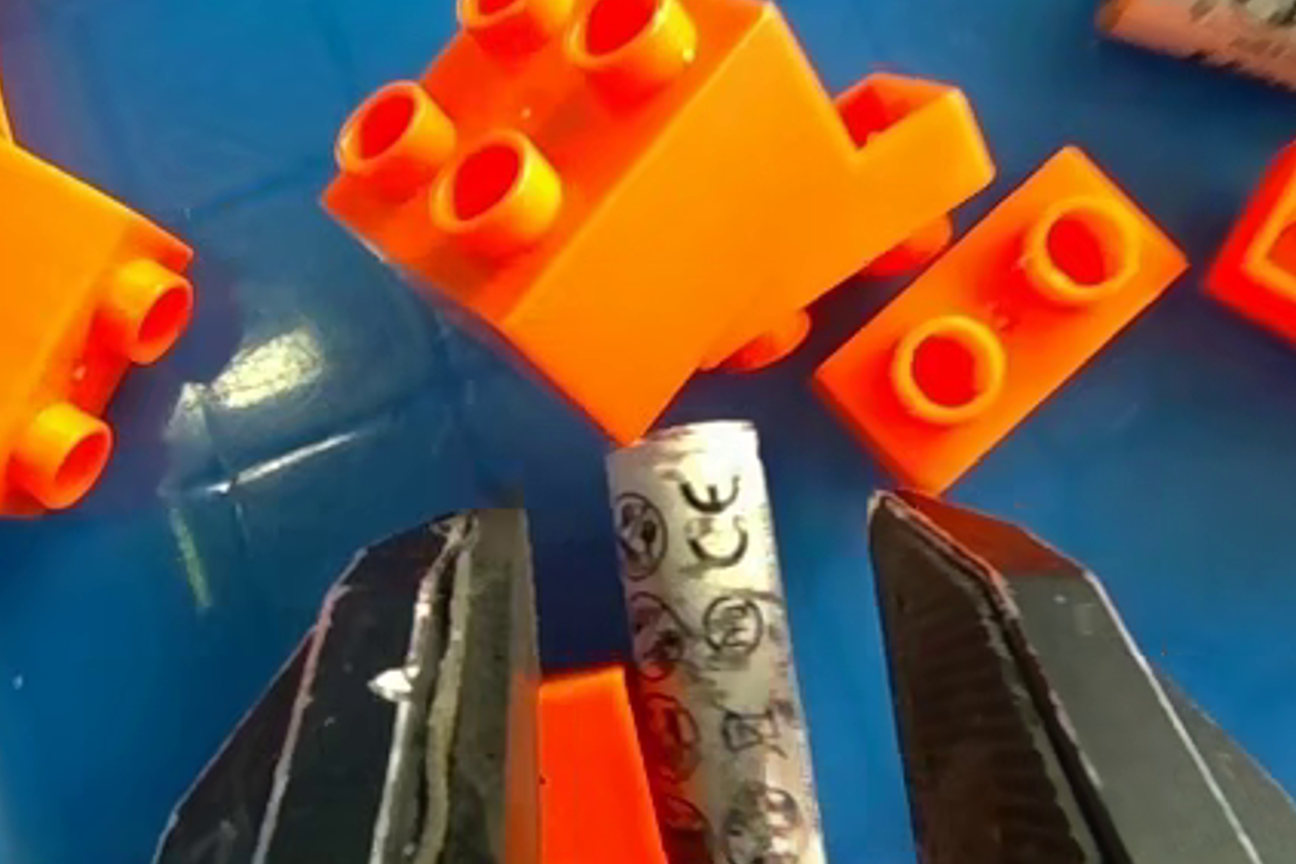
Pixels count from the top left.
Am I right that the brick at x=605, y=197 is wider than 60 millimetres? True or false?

false

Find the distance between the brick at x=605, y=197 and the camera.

Estimated at 3.5 inches.

